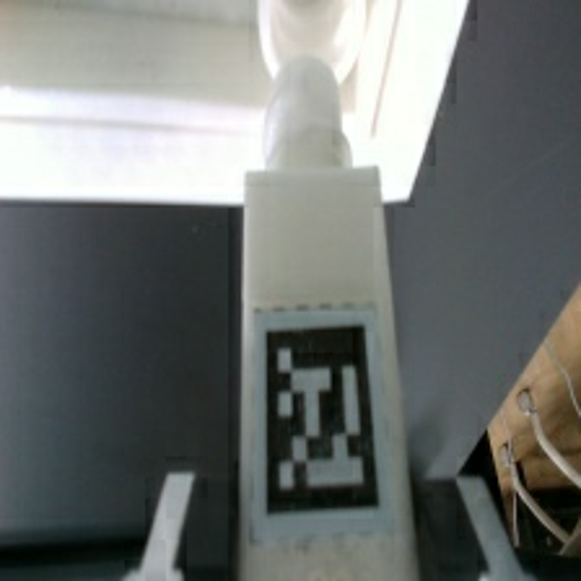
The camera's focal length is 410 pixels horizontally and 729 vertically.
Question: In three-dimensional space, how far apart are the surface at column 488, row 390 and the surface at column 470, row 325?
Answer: 65 mm

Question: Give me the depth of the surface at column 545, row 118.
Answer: 194 mm

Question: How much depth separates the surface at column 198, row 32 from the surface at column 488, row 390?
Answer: 172 mm

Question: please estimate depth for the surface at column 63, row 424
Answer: 285 mm

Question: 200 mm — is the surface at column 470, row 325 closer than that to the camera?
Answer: no

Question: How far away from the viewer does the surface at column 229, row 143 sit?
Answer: 144 mm

